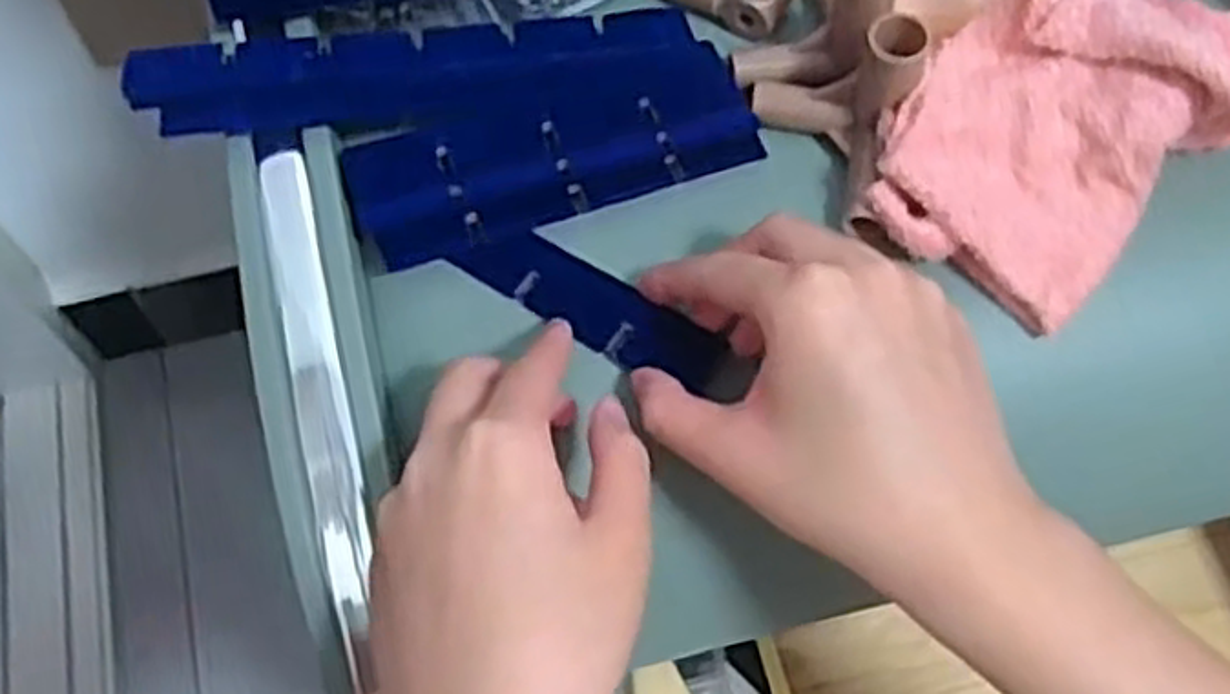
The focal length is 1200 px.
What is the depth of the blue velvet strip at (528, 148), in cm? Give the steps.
Endpoints: (352, 219), (747, 104)
Physical size ≈ 13.6 cm
Size in pixels = sqrt((747 - 352)^2 + (219 - 104)^2) = 411 px
Depth = focal length * physical size / size in pixels = 1200 * 13.6 / 411 = 39.7 cm
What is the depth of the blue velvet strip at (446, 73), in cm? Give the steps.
Endpoints: (125, 96), (704, 50)
Physical size ≈ 19.1 cm
Size in pixels = sqrt((704 - 125)^2 + (96 - 50)^2) = 581 px
Depth = focal length * physical size / size in pixels = 1200 * 19.1 / 581 = 39.4 cm
